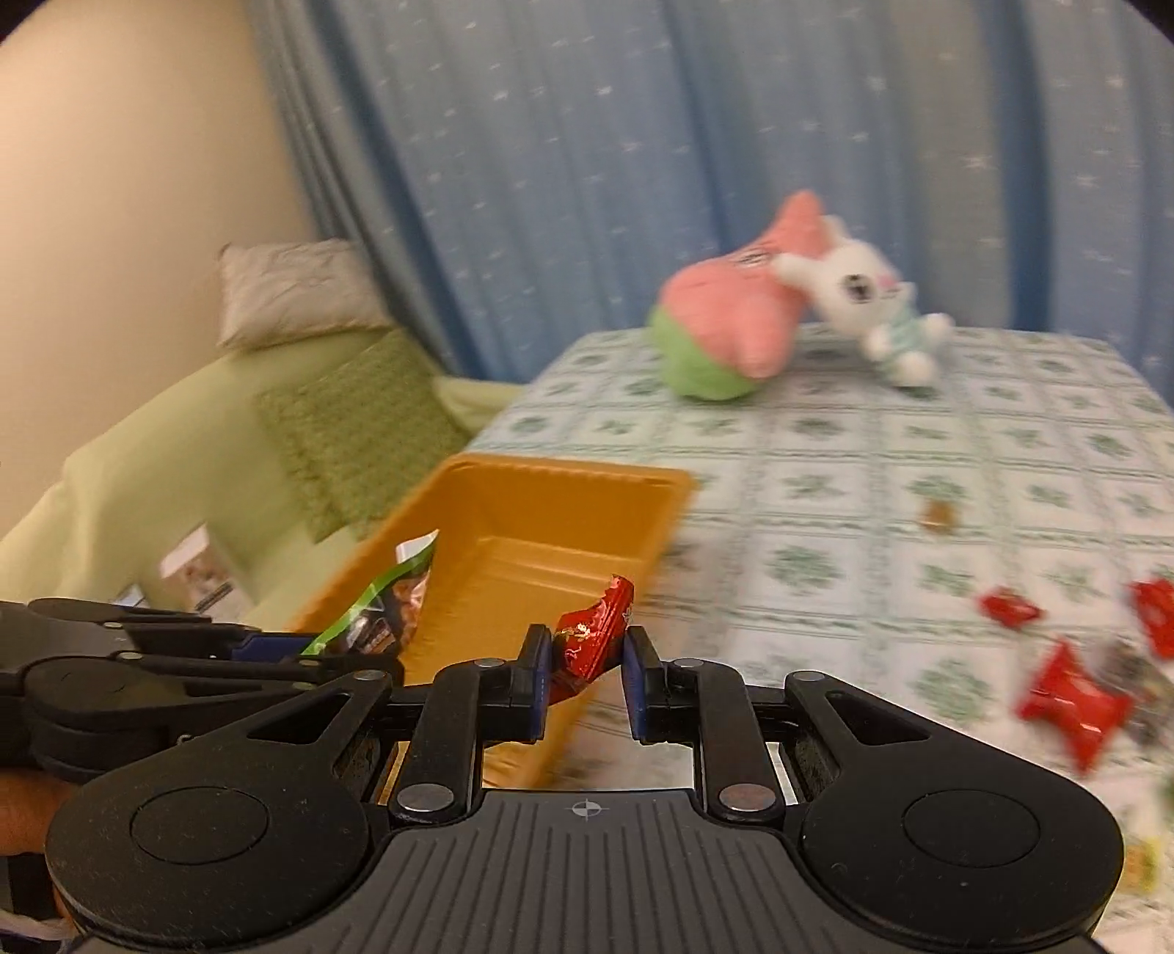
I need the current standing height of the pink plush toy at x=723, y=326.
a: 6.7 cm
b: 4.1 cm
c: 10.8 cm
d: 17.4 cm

d

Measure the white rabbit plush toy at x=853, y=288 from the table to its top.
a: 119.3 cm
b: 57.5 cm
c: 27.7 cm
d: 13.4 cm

d

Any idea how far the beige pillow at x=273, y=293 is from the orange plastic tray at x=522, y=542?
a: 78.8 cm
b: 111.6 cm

b

